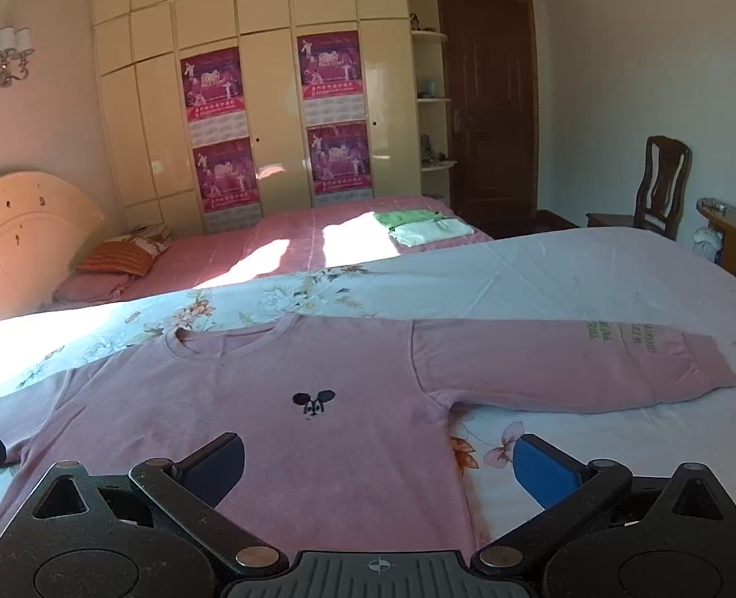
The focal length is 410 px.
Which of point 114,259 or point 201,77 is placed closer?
point 114,259

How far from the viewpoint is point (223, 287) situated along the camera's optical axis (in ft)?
2.352

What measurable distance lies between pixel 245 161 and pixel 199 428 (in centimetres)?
247.3

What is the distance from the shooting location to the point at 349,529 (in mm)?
280

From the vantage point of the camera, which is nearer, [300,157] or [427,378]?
[427,378]

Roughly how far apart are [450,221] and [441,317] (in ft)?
4.101

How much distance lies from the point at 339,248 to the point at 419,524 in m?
1.351

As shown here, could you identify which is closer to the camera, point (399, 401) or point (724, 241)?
point (399, 401)

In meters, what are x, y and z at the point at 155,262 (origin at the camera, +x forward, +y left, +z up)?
(1.964, 1.108, 0.210)

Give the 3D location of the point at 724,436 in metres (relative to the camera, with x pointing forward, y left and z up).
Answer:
(0.285, -0.360, -0.129)

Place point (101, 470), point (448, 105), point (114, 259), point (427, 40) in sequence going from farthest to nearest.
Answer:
point (448, 105), point (427, 40), point (114, 259), point (101, 470)

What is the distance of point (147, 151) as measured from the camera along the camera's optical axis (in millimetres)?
2369

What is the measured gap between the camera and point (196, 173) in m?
2.511

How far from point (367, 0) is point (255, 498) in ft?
9.270

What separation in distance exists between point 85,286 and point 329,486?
1.835 m

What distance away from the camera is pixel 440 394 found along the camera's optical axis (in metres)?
0.393

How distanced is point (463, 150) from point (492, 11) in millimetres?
1284

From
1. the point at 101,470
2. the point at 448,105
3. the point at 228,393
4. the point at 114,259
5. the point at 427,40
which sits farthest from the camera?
the point at 448,105

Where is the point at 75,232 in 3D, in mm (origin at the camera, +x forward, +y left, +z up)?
(1824, 1578, 396)

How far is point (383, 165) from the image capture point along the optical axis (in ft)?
8.958

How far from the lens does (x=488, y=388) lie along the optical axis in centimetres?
41.1

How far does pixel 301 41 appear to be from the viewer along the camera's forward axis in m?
2.258

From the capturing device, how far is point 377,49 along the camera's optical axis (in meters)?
2.364
